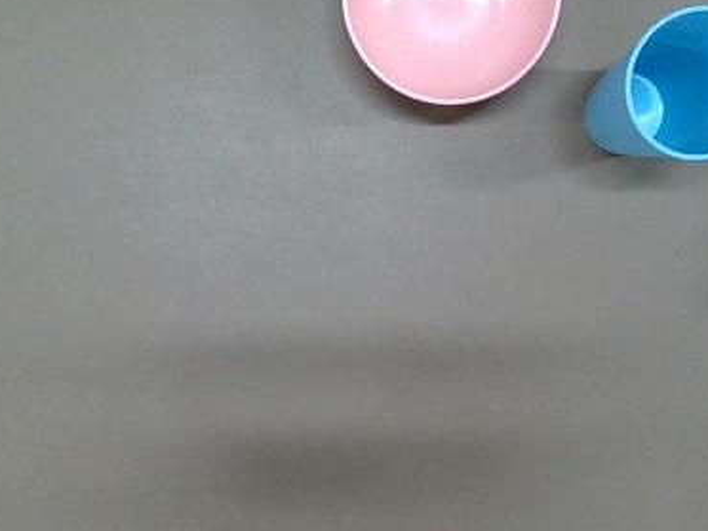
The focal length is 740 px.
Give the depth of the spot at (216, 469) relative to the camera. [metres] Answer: 0.531
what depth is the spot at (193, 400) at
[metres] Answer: 0.528
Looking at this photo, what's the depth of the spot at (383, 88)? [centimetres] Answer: 52.5
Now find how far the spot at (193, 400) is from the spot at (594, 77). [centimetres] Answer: 36.5
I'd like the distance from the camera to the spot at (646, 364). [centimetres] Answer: 54.3
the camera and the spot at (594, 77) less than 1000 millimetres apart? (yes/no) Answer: Yes.
